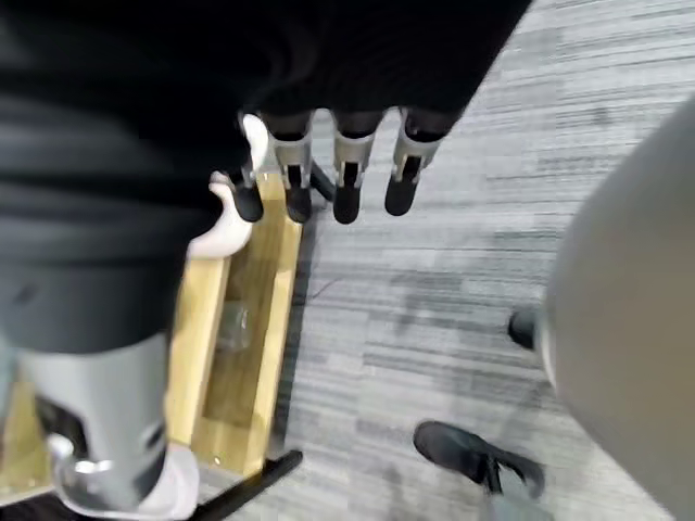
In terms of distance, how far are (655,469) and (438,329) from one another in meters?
0.471

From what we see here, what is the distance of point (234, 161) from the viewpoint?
0.061 m

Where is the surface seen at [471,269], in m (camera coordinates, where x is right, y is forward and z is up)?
(0.247, 0.602, 0.013)

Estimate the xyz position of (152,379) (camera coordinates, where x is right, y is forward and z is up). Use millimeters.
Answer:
(-51, 98, -29)

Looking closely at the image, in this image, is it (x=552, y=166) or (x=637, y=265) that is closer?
(x=637, y=265)

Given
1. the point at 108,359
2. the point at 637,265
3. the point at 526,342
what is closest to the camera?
the point at 108,359

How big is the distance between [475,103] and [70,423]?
0.759 metres

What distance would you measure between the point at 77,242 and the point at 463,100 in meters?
0.084

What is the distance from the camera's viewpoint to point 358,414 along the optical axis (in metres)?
0.650

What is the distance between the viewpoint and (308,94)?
2.65 inches

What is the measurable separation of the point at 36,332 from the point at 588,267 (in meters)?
0.207

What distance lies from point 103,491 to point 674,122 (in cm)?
23.5

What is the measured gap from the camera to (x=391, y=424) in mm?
624

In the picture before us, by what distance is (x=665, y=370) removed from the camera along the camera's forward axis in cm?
13.0

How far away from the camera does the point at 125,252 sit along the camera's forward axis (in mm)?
69

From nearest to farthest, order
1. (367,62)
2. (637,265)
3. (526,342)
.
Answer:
1. (367,62)
2. (637,265)
3. (526,342)

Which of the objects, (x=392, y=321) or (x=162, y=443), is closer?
(x=162, y=443)

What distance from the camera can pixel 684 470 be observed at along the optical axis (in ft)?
0.421

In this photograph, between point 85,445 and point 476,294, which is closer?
point 85,445

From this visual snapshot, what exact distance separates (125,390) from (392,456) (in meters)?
0.624

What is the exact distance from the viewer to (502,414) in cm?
55.9

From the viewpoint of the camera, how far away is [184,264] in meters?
0.088

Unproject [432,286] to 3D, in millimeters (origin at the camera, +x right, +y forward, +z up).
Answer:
(185, 624, -16)
